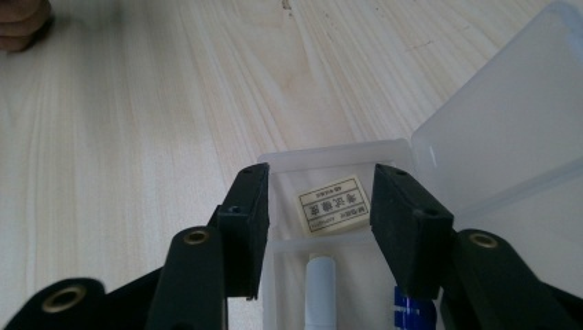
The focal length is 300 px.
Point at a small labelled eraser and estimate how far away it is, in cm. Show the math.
Pixel: (333, 205)
Opposite edges: (325, 184), (341, 231)
Apparent size = sqrt((341 - 325)**2 + (231 - 184)**2) = 50 px
True size ~ 2.3 cm
Distance = focal length * true size / apparent size = 300 * 2.3 / 50 = 13.8 cm
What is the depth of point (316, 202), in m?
0.14
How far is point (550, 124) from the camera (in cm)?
7.6
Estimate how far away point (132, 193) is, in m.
0.16
